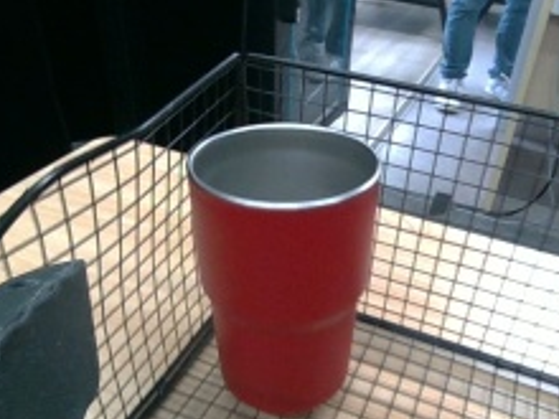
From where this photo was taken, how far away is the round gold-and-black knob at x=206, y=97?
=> This image doesn't seem to have a round gold-and-black knob in it.
Is there a tumbler in this image? (yes/no)
=> yes
Camera distance of pixel x=102, y=39?
=> about 1398 millimeters
